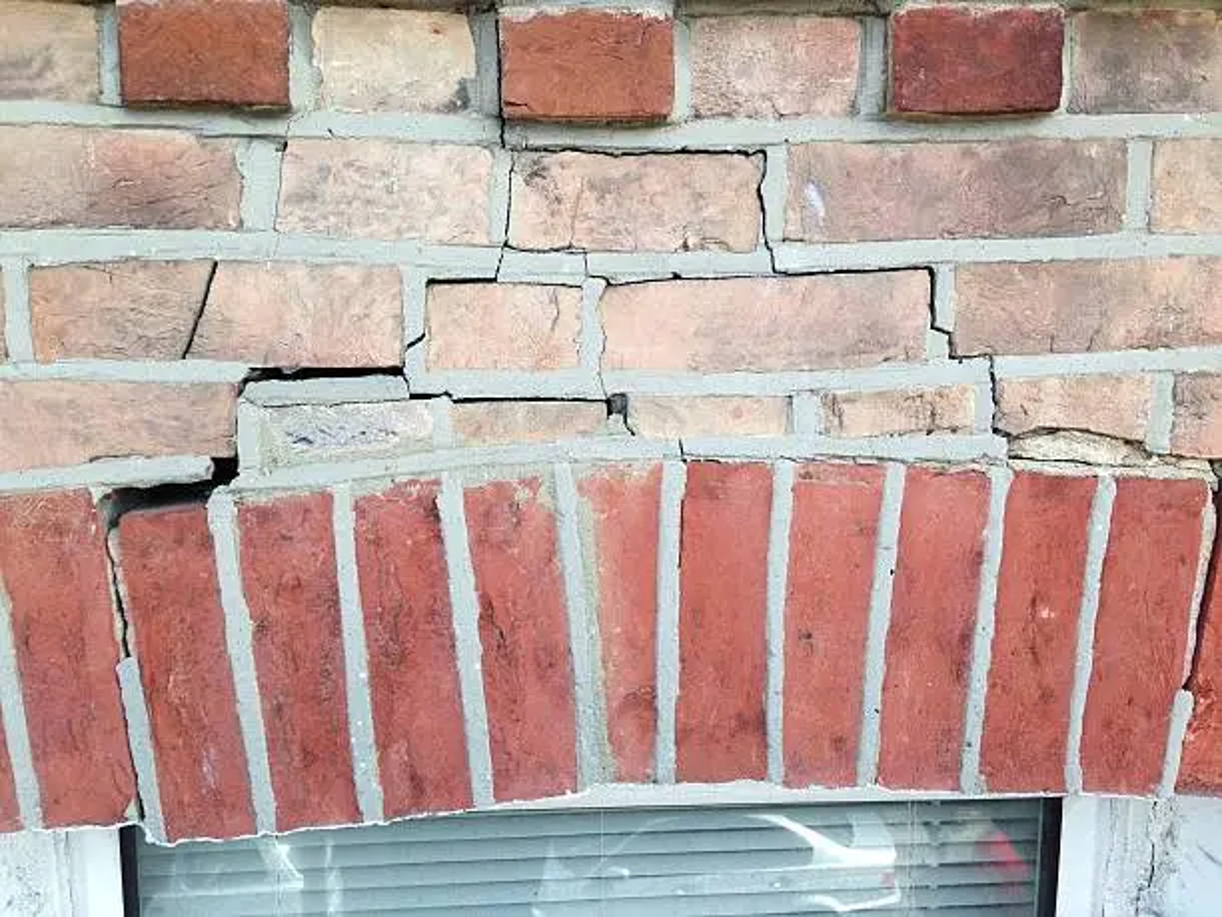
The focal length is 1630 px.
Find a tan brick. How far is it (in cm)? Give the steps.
Pixel: (953, 188)
Opposite edges: (789, 192), (1121, 184)
Span in pixels = sqrt((1121 - 789)^2 + (192 - 184)^2) = 332 px
Actual span ≈ 21.4 cm
Distance = focal length * actual span / span in pixels = 1630 * 21.4 / 332 = 105.1 cm
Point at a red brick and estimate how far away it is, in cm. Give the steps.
Pixel: (186, 670)
Opposite edges: (158, 510), (214, 834)
Span in pixels = sqrt((214 - 158)^2 + (834 - 510)^2) = 329 px
Actual span ≈ 21.1 cm
Distance = focal length * actual span / span in pixels = 1630 * 21.1 / 329 = 104.5 cm
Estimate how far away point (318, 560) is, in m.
1.039
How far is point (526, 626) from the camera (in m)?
1.051
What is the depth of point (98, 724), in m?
1.049
